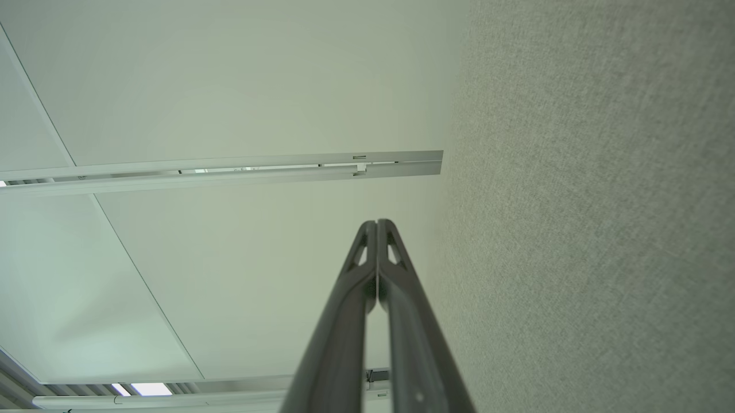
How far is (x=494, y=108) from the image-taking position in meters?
0.25

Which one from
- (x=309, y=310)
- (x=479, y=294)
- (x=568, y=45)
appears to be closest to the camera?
(x=568, y=45)

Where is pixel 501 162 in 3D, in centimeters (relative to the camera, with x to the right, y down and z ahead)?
(11.2, -3.6, 23.5)

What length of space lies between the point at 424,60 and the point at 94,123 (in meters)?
0.84

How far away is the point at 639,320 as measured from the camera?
0.12 metres

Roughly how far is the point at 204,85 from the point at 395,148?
1.627 ft

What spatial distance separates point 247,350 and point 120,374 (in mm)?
599

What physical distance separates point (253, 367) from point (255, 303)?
16.49 inches

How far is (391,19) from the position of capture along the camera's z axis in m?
0.61

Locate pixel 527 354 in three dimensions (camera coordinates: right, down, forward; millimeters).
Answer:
(119, 110, 205)

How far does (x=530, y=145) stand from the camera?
0.20 metres

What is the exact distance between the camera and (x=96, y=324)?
101.0cm

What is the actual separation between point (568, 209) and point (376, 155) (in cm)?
63.5

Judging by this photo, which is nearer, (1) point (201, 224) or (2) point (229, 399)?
(1) point (201, 224)

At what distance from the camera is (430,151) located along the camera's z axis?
0.78 meters

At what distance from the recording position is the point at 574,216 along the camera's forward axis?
16.0 cm

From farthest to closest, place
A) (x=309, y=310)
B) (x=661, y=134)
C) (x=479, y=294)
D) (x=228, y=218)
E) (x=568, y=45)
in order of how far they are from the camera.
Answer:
(x=309, y=310)
(x=228, y=218)
(x=479, y=294)
(x=568, y=45)
(x=661, y=134)

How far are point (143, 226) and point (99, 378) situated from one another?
3.112 feet

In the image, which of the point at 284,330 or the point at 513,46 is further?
the point at 284,330

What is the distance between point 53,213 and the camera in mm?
771

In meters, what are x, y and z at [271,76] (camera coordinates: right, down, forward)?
(-0.223, -0.305, 0.666)

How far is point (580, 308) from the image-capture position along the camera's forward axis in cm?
15.7

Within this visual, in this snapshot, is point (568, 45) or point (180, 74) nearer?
point (568, 45)
